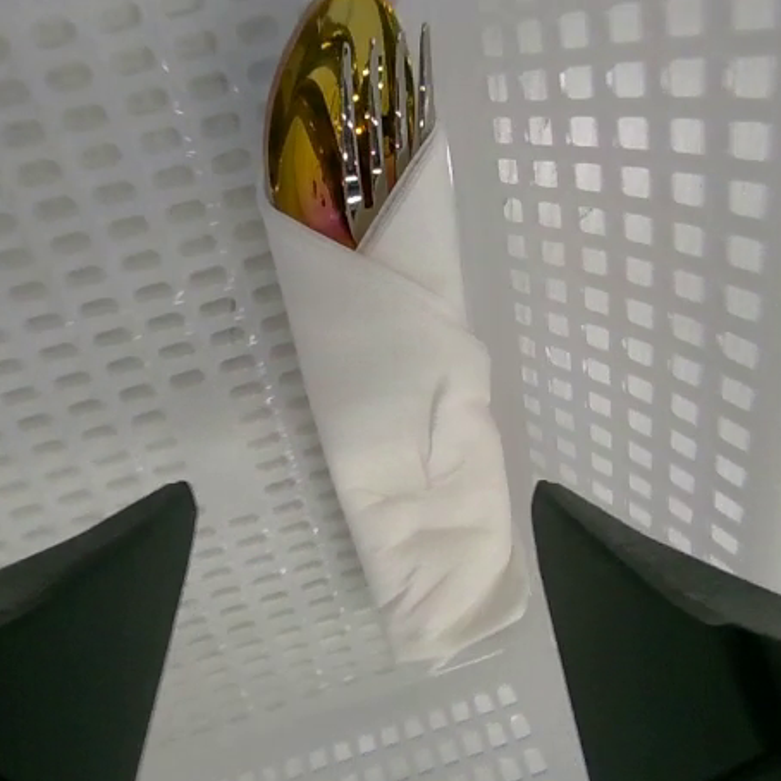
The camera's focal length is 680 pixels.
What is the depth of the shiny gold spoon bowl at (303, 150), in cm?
15.9
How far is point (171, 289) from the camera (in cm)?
19.1
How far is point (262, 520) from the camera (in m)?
0.236
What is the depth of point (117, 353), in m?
0.197
